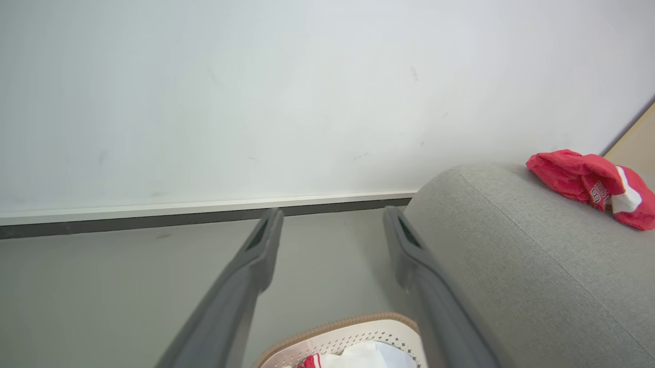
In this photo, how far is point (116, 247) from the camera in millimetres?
541

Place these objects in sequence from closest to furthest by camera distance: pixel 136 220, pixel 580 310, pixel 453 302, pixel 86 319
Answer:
pixel 453 302 < pixel 580 310 < pixel 86 319 < pixel 136 220

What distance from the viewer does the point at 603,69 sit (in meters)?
0.793

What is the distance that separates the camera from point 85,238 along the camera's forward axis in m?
0.533

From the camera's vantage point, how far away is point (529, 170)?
49.5 centimetres

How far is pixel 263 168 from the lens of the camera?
61.1cm

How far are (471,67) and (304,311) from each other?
710 millimetres

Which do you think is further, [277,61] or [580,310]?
[277,61]

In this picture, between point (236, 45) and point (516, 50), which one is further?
point (516, 50)

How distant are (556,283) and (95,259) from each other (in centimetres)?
82.7

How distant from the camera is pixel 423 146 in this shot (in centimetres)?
74.9

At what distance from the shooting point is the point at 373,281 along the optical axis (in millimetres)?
640

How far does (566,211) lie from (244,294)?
0.537m

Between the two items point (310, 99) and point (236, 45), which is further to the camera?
point (310, 99)

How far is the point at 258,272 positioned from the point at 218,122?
0.493 m

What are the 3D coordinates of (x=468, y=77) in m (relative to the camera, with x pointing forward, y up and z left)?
(0.637, 0.302, -0.363)

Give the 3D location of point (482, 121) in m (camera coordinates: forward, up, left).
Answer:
(0.767, 0.225, -0.481)

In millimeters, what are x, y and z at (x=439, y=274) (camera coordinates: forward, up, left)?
(71, -23, -32)

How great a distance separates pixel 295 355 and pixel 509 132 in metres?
0.945

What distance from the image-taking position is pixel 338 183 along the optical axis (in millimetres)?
730

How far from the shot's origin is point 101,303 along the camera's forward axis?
449mm

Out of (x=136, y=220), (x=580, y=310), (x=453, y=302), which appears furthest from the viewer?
(x=136, y=220)

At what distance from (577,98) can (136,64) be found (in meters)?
1.287
